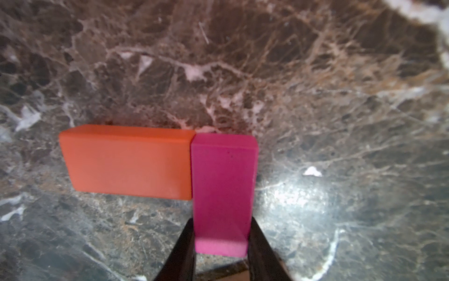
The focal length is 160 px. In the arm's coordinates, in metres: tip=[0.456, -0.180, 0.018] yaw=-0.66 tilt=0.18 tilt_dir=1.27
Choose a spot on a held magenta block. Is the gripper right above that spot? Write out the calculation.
Held magenta block: at (223, 184)
Spot straight below the gripper: (220, 225)
Offset right in the picture ≈ 0.003 m
Offset up in the picture ≈ 0.037 m
Picture right, in the arm's axes = (cos(yaw), sin(yaw)) = (cos(-0.66), sin(-0.66)) = (0.790, -0.613)
Picture up, in the arm's axes = (-sin(yaw), cos(yaw)) = (0.613, 0.790)
Move = offset right × picture right + offset up × picture up = 0.003 × (0.790, -0.613) + 0.037 × (0.613, 0.790) = (0.025, 0.027) m
Goal = tip + move = (0.456, -0.180) + (0.025, 0.027) = (0.481, -0.153) m
Distance to move = √(0.025² + 0.027²) = 0.037 m
Lined up (within 0.02 m)? 0.037 ≥ 0.02, so no
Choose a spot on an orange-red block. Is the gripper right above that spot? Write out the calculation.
Orange-red block: at (126, 161)
Spot straight below the gripper: (220, 225)
Offset right in the picture ≈ -0.041 m
Offset up in the picture ≈ 0.045 m
Picture right, in the arm's axes = (cos(yaw), sin(yaw)) = (cos(-0.66), sin(-0.66)) = (0.790, -0.613)
Picture up, in the arm's axes = (-sin(yaw), cos(yaw)) = (0.613, 0.790)
Move = offset right × picture right + offset up × picture up = -0.041 × (0.790, -0.613) + 0.045 × (0.613, 0.790) = (-0.005, 0.061) m
Goal = tip + move = (0.456, -0.180) + (-0.005, 0.061) = (0.451, -0.119) m
Distance to move = √((-0.005)² + 0.061²) = 0.061 m
Lined up (within 0.02 m)? 0.061 ≥ 0.02, so no
